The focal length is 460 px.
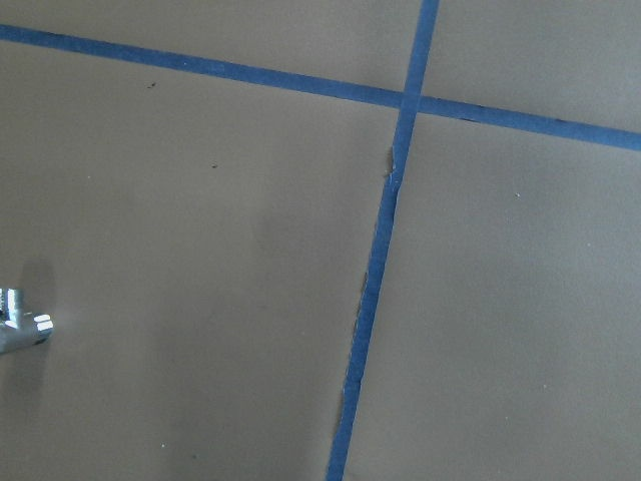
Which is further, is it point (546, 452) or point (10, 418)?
point (10, 418)

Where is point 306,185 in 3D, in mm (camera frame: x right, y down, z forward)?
(-9, -32, 282)

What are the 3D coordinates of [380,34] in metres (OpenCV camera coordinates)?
(0.035, -0.124, 0.281)

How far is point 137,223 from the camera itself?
289 millimetres

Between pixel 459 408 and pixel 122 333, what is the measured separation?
0.21m

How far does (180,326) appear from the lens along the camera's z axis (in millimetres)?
286

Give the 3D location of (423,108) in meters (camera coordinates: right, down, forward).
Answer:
(0.061, -0.078, 0.279)

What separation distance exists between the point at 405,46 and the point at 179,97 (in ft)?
0.47

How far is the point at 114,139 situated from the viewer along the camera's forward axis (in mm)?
291

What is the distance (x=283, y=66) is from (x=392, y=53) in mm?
66

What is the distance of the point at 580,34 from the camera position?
27.3 centimetres

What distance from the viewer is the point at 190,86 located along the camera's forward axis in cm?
28.8

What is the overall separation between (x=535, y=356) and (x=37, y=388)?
0.31m

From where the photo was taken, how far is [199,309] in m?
0.28

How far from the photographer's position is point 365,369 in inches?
10.95

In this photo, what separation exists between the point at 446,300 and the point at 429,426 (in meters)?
0.08

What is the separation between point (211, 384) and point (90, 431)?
83 millimetres

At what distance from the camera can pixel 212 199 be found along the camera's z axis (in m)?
0.29

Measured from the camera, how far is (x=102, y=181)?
291 millimetres
